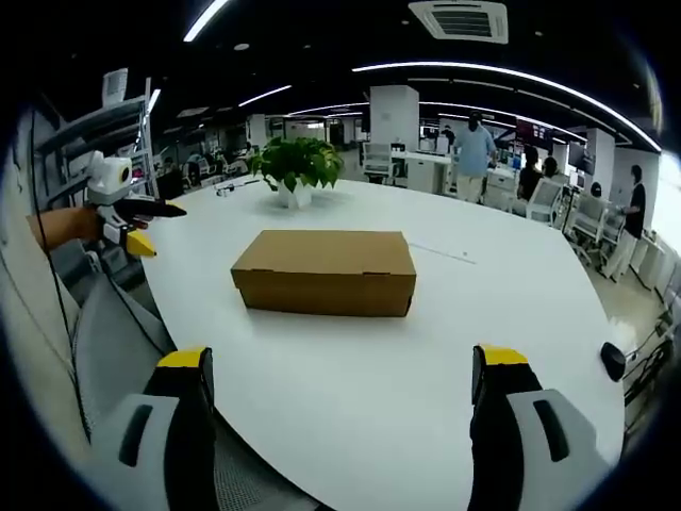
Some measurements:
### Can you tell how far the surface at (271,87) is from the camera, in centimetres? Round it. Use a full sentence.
The surface at (271,87) appears at a camera distance of 441 cm.

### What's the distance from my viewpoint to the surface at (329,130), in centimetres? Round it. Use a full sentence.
The surface at (329,130) lies at roughly 564 cm from the camera.

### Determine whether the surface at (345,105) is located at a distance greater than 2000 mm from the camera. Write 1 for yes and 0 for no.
1

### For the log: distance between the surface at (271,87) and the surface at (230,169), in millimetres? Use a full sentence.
Measured in 3D, the distance from the surface at (271,87) to the surface at (230,169) is 2406 mm.

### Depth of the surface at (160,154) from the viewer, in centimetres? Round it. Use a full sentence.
From the viewpoint of this photo, the surface at (160,154) is 412 cm away.

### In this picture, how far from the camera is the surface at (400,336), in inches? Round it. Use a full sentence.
The surface at (400,336) has a depth from the camera of 13 in.

